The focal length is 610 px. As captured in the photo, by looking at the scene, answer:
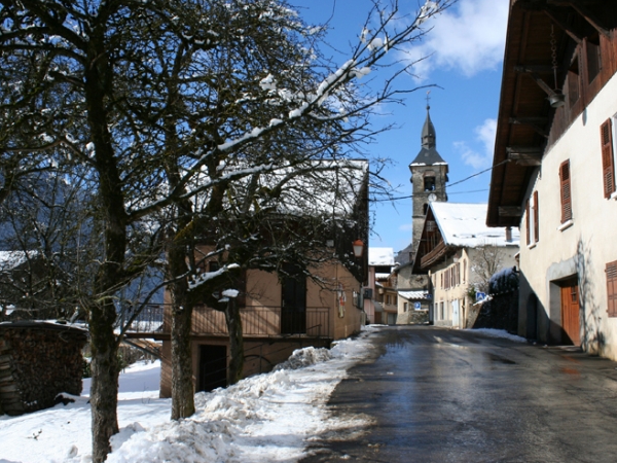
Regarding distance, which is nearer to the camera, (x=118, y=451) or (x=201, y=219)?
(x=118, y=451)

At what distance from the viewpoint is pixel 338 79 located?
4949 mm

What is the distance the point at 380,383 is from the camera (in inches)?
367

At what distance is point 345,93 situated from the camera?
7072mm

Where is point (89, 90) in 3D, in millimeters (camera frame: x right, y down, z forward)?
(-1970, -1275, 5471)

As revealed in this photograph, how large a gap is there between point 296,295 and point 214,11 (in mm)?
15669

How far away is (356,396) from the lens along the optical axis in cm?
798

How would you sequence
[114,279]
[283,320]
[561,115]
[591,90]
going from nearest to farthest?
1. [114,279]
2. [591,90]
3. [561,115]
4. [283,320]

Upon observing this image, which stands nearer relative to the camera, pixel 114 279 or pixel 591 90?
pixel 114 279

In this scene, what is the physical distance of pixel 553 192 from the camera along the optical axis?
56.6 feet

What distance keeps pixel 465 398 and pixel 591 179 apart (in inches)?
325

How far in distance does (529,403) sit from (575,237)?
9268 mm

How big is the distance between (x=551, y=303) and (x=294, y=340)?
313 inches

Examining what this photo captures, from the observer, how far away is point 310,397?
8027 millimetres

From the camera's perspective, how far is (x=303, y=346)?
19907mm

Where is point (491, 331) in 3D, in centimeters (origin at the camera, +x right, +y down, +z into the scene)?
(811, 445, 2697)

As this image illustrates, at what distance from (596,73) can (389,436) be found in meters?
11.2

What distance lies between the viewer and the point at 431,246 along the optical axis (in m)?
52.1

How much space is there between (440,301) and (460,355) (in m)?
36.1

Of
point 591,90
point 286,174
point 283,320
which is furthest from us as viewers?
point 283,320

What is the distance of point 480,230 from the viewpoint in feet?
138

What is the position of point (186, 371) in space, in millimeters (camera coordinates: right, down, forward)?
(-1892, 2180, 9469)

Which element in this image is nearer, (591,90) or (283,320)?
(591,90)
